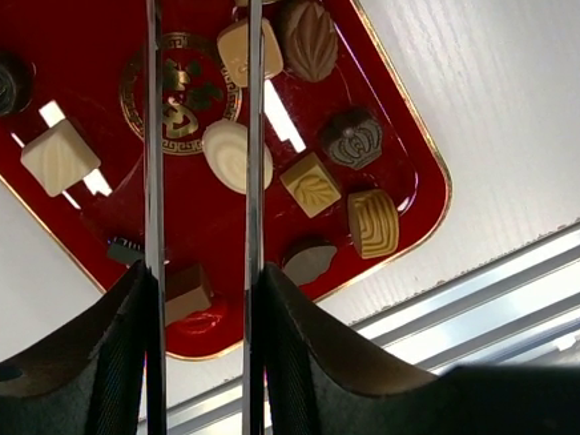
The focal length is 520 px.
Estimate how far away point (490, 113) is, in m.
0.24
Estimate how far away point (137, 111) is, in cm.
23.8
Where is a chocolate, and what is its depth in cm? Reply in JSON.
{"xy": [351, 137], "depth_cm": 22.7}
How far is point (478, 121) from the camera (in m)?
0.24
